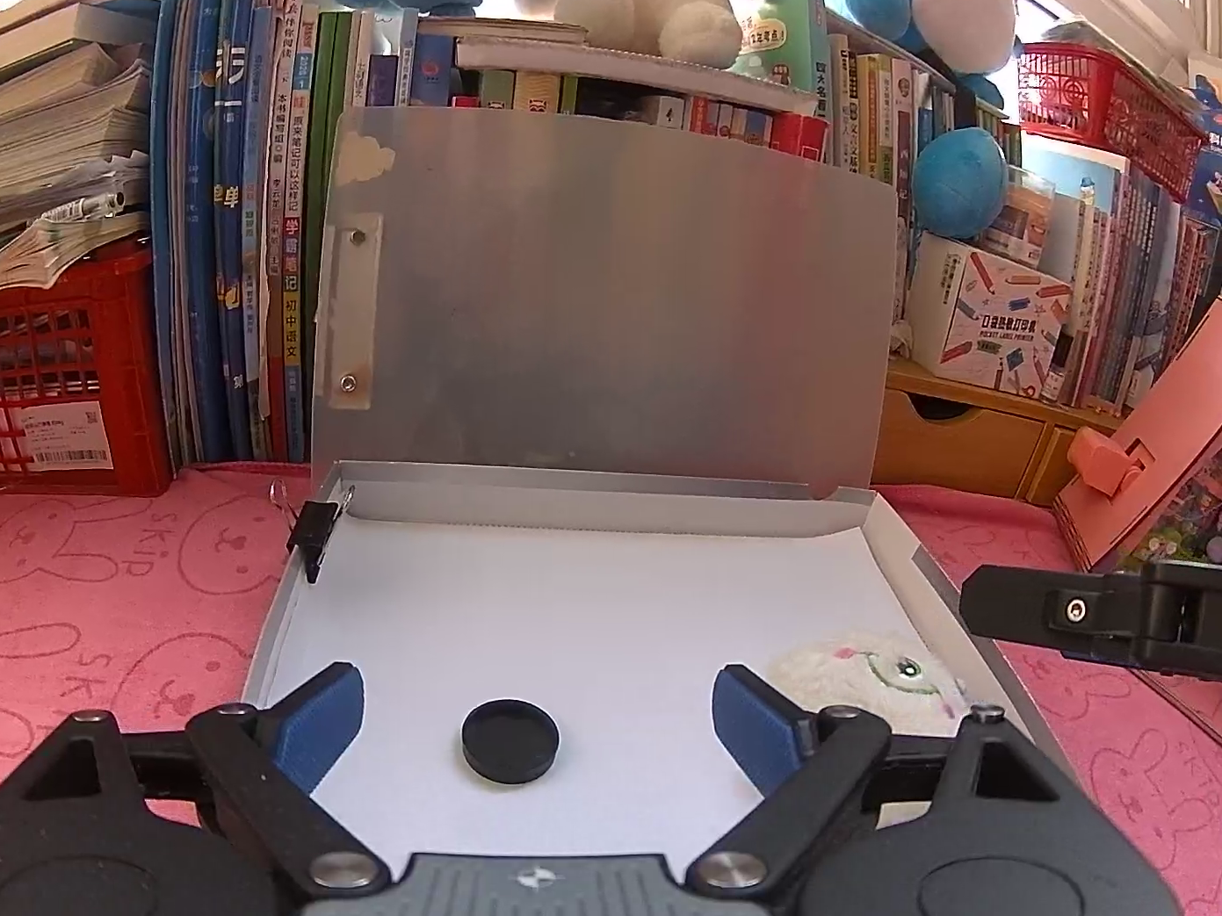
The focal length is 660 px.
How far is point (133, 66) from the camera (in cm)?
21.4
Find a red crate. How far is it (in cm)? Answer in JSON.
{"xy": [4, 392], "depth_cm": 28.2}
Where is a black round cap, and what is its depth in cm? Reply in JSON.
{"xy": [509, 742], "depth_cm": 21.4}
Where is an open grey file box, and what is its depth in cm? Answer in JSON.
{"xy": [936, 576], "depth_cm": 28.3}
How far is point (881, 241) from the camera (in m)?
0.316
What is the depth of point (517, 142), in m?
0.292
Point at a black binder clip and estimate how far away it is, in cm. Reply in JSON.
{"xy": [311, 526], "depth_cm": 26.0}
